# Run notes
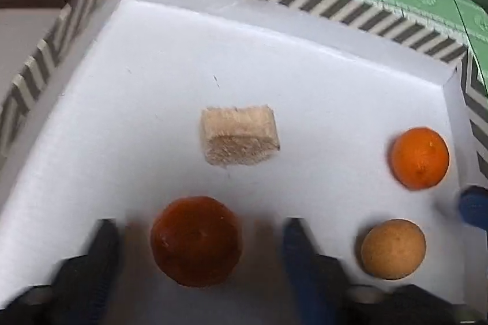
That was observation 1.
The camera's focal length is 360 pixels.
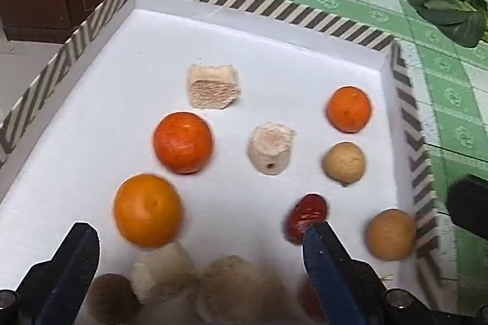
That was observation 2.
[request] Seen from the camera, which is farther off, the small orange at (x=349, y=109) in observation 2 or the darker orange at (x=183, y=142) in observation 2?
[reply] small orange
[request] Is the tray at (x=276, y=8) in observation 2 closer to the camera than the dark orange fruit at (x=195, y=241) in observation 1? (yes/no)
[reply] no
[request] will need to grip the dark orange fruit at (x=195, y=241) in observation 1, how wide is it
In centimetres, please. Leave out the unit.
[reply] 3.1
